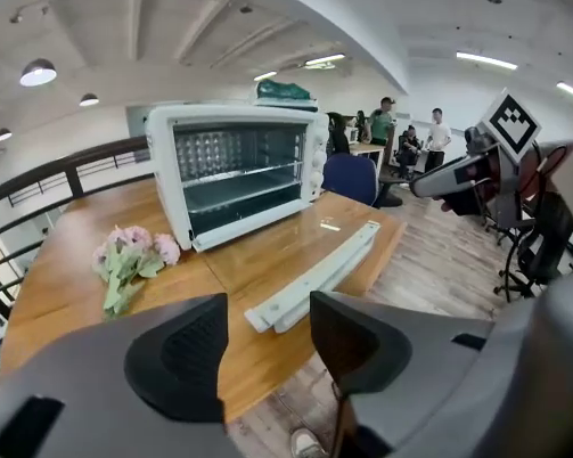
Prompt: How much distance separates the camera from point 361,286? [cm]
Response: 28.4

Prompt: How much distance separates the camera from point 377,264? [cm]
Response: 32.8

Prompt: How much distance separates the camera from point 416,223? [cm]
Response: 195.9

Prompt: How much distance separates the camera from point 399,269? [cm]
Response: 130.1

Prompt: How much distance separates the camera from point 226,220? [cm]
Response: 38.2

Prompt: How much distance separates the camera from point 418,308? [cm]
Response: 98.8

